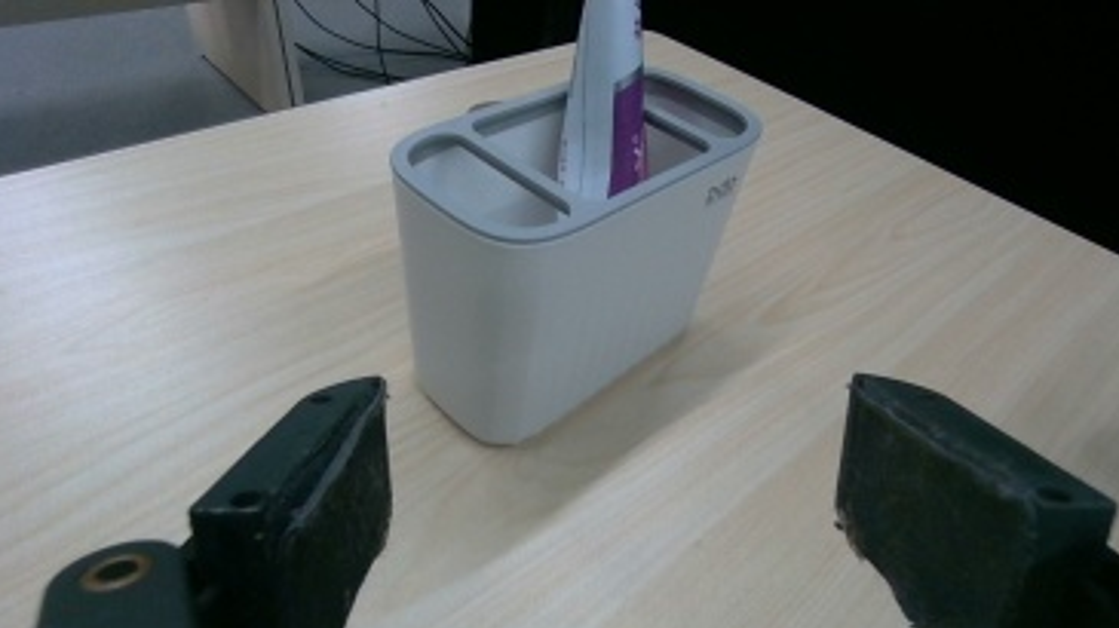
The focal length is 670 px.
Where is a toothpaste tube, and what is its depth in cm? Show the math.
Location: (602, 136)
Opposite edges: (568, 99), (642, 99)
Apparent span = 642 − 568 = 74 px
Actual span ≈ 2.9 cm
Depth = focal length × actual span ÷ apparent span = 670 × 2.9 ÷ 74 = 26.3 cm
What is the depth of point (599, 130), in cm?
26.3
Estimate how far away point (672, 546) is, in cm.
26.2
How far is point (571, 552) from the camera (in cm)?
25.5
